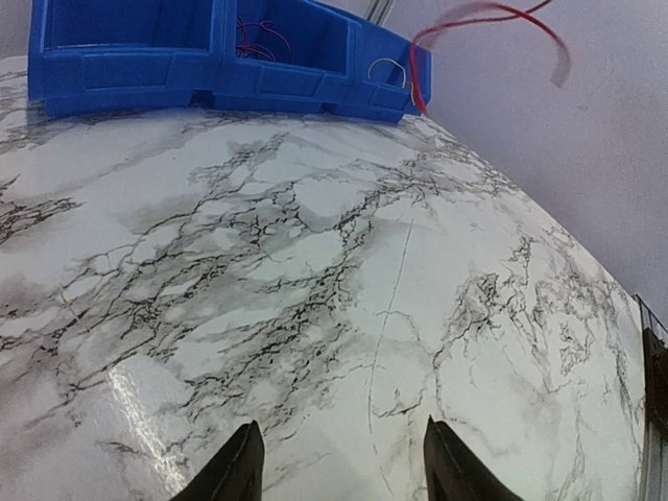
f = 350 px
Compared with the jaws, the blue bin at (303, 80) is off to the left.
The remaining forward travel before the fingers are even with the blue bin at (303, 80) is 29.0 centimeters.
